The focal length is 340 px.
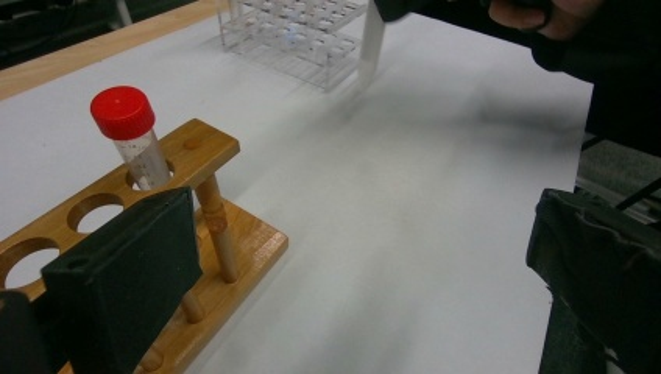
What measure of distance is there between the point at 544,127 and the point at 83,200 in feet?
1.362

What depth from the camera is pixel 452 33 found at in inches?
20.18

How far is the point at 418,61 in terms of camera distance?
1.463ft

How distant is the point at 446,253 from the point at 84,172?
11.67 inches

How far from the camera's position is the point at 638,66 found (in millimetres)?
251

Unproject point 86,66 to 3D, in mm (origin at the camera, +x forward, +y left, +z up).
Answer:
(414, 301, 150)

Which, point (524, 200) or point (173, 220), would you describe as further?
point (524, 200)

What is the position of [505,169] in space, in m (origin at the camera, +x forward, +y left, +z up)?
(0.319, -0.165, 0.018)

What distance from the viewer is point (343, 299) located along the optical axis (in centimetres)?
22.3

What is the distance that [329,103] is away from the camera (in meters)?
0.368

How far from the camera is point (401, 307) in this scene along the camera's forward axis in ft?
0.727

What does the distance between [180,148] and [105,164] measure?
149mm

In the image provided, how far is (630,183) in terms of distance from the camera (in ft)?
4.062

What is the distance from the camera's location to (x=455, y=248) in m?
0.256

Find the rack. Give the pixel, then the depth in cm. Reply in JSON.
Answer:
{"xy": [208, 148], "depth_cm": 18.4}

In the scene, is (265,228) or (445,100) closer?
(265,228)

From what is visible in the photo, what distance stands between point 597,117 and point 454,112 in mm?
1155

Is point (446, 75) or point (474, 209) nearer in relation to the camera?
point (474, 209)
